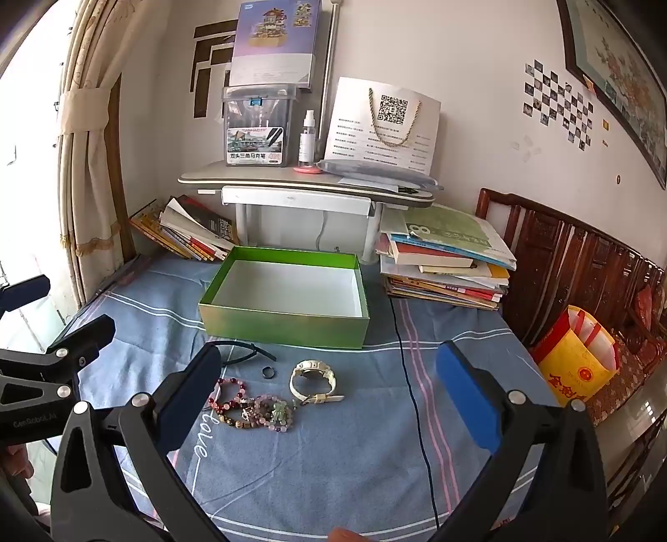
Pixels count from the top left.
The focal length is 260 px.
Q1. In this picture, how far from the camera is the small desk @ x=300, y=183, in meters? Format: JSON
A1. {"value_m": 0.394}

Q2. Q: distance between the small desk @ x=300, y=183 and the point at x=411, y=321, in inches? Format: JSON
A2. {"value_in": 13.0}

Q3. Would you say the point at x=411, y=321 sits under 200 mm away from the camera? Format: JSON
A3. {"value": false}

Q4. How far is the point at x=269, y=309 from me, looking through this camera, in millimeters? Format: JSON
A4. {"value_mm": 486}

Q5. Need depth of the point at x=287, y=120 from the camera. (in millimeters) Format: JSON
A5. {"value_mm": 445}

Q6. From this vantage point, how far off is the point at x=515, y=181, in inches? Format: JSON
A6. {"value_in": 24.3}

